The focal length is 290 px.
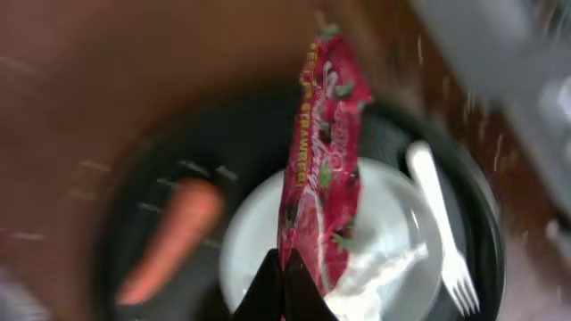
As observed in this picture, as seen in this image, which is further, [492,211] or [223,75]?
[492,211]

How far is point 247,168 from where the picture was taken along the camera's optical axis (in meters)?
0.238

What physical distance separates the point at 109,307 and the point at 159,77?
0.201m

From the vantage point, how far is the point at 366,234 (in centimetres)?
25.1

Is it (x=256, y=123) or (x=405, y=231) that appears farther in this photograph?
(x=405, y=231)

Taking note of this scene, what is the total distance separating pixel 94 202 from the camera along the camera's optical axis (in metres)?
0.240

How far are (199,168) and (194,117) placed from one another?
0.137ft

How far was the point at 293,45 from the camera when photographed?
0.228 m

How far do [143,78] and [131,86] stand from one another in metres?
0.011

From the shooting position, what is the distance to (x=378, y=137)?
0.240 m

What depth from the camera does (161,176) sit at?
23.4 centimetres

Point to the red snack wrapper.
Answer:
(323, 152)

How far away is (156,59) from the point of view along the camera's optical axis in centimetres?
22.4

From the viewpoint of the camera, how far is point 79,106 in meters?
0.227

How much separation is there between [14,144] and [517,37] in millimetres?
368

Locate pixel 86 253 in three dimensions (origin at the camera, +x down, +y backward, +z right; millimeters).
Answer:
(80, -247, -172)

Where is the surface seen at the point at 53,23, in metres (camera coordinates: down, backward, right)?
(-0.103, -0.216, -0.175)
